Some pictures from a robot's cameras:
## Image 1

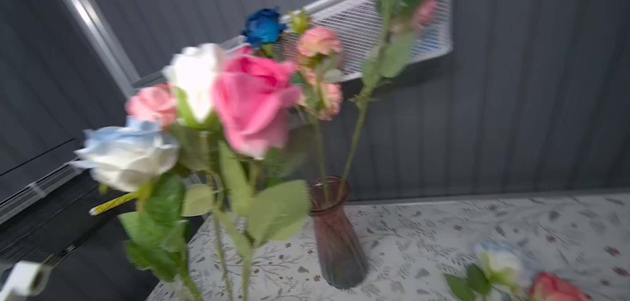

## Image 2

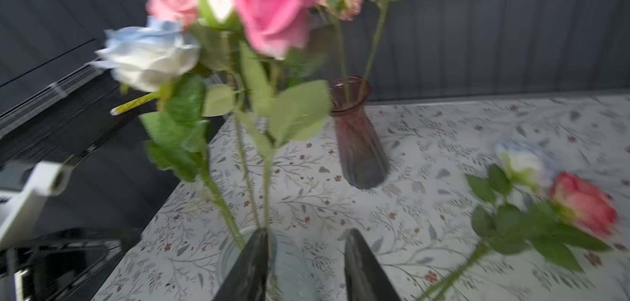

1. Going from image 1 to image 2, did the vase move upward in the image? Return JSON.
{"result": "yes"}
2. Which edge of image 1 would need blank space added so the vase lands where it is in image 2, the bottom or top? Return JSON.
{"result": "bottom"}
